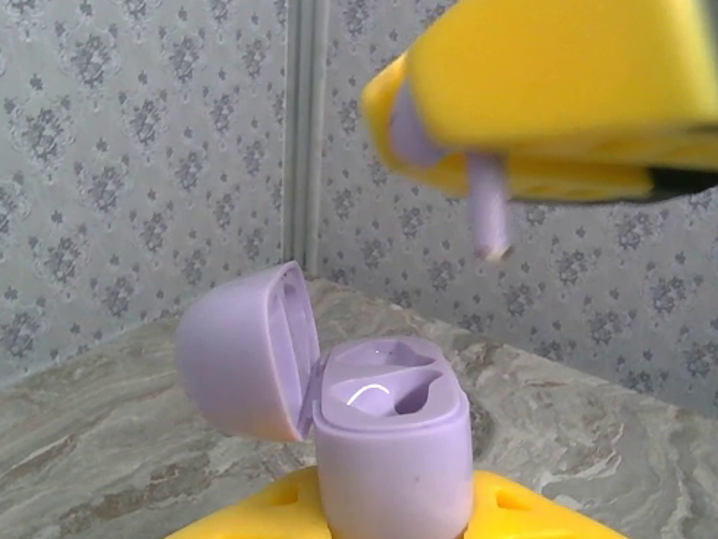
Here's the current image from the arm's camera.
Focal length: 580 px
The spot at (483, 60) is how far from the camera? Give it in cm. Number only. 7.8
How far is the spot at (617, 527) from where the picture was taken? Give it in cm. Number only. 45.3
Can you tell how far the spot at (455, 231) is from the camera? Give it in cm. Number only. 79.2
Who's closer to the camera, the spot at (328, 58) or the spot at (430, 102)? spot at (430, 102)
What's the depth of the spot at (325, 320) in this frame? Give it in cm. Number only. 73.8
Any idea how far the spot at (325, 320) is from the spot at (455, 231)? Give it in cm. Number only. 21.9
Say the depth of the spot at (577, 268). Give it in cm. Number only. 71.0
